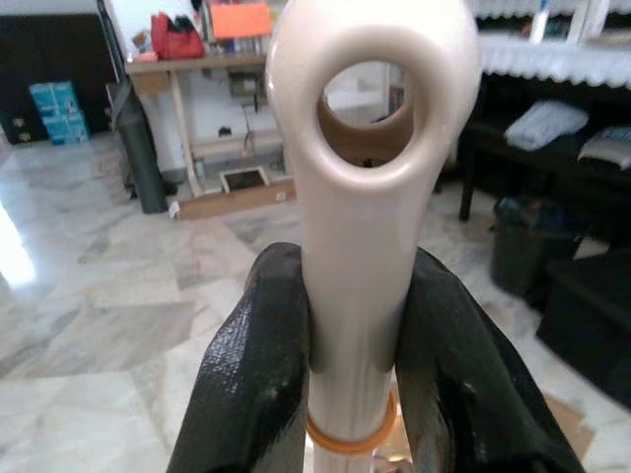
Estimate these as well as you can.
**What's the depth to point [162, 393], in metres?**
The depth is 1.038 m.

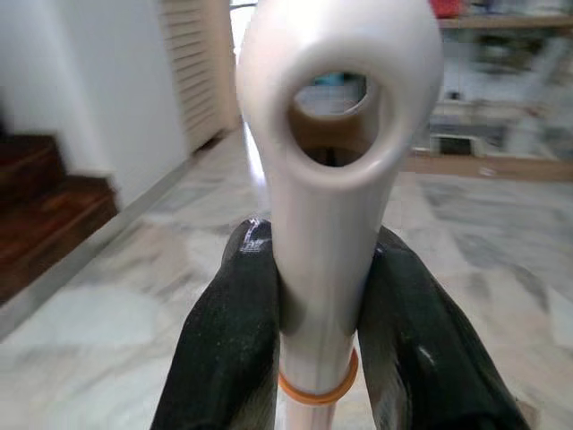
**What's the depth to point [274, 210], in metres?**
The depth is 0.068 m.

